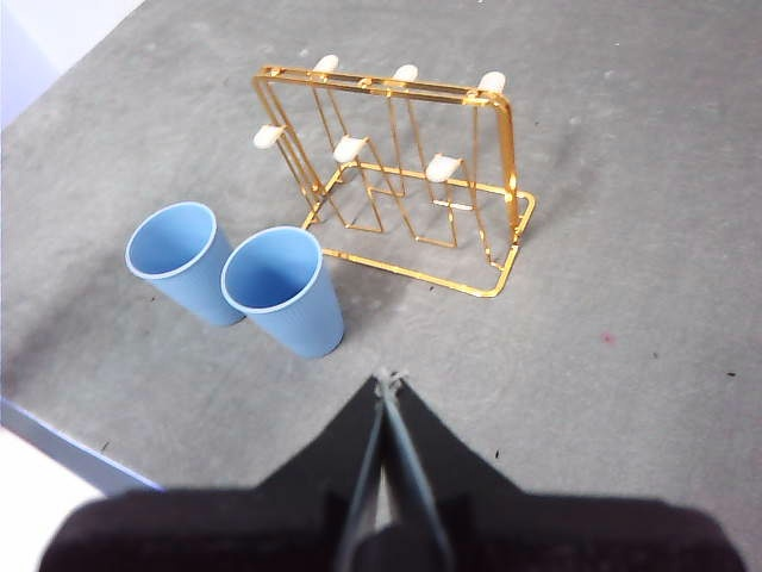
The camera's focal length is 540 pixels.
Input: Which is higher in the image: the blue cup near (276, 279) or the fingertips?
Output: the blue cup near (276, 279)
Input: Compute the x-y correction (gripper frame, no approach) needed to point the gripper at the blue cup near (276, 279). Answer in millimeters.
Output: left by 100 mm and down by 95 mm
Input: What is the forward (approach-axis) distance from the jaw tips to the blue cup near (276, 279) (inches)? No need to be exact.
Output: 13 in
